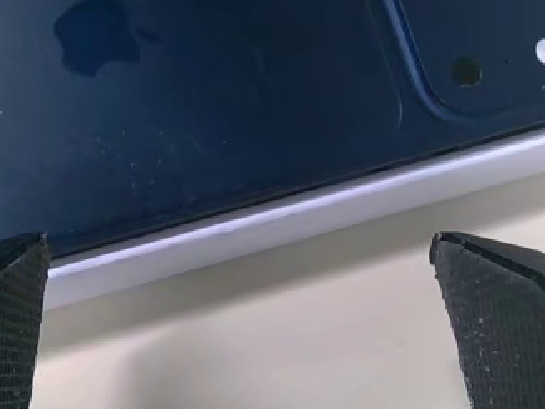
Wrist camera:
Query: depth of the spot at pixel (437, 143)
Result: roughly 14.3cm
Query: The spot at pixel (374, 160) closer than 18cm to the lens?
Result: yes
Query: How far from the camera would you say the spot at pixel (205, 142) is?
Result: roughly 12.8cm
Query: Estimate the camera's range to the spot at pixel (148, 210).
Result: roughly 12.4cm
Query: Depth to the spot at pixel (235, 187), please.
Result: roughly 12.9cm
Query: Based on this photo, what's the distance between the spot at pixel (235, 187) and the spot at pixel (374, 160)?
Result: roughly 3.0cm
